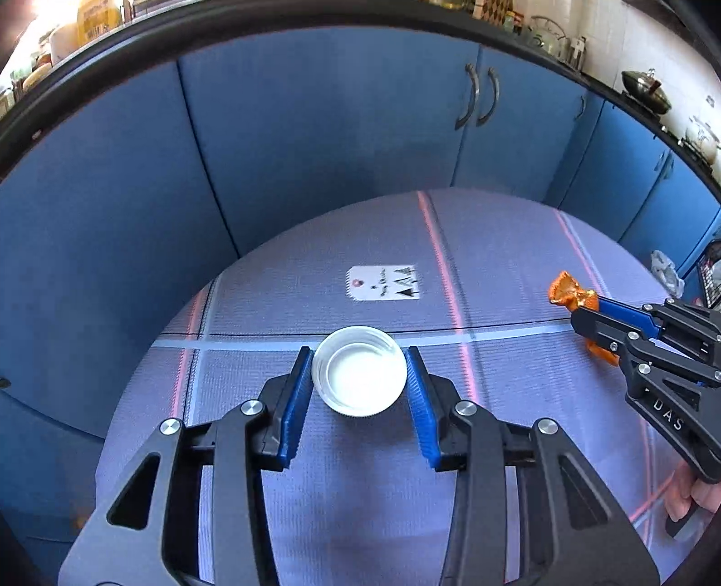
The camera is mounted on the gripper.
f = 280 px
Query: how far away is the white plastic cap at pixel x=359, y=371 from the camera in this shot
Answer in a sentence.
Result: It's roughly 0.124 m from the lens.
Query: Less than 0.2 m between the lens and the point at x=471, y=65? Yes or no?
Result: no
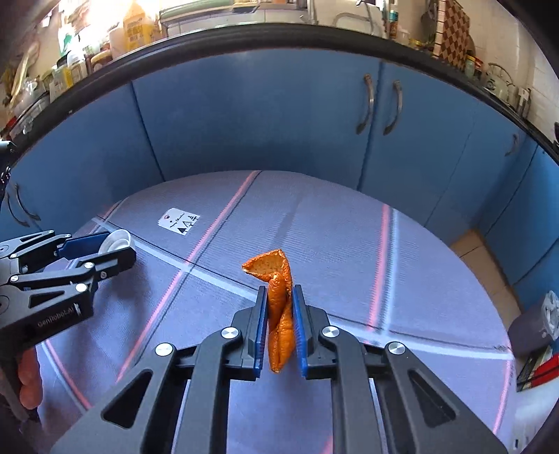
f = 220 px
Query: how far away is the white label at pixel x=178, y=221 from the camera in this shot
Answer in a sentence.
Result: It's roughly 0.195 m from the lens.
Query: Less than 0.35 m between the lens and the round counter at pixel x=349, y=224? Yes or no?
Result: yes
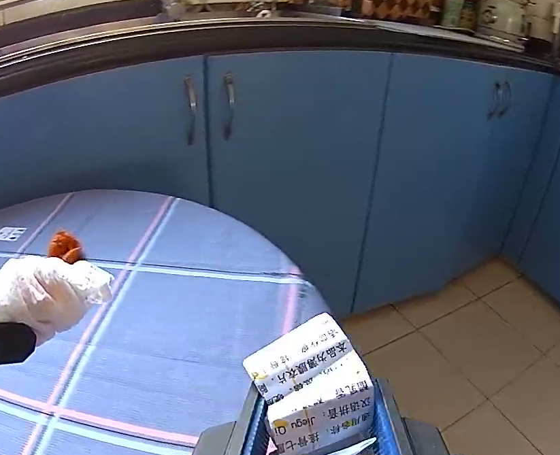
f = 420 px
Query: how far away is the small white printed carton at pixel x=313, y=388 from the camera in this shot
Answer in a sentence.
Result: It's roughly 0.105 m from the lens.
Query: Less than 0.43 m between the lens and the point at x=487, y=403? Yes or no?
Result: no
